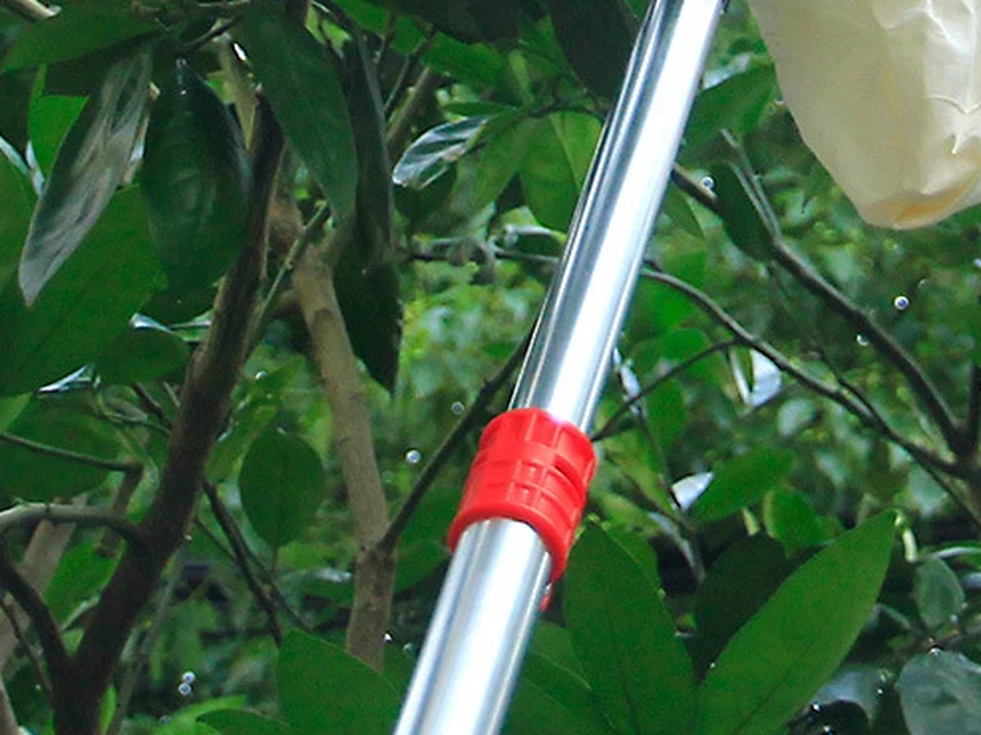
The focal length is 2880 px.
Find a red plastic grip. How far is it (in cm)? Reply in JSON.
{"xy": [530, 479], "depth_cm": 79.1}
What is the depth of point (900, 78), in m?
1.038
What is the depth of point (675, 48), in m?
0.905
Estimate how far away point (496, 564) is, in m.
0.778
